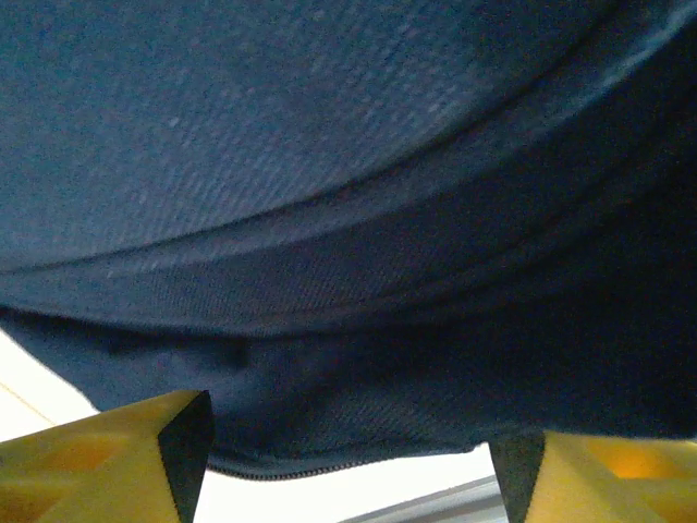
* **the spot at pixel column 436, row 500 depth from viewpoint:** 0.251 meters
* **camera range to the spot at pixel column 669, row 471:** 0.063 meters
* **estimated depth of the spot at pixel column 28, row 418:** 0.618 meters
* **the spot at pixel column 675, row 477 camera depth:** 0.061 meters
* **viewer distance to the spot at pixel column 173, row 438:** 0.077 meters
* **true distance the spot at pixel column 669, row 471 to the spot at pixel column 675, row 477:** 0.003 meters
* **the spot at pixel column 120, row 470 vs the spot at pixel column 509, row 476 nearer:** the spot at pixel column 120, row 470
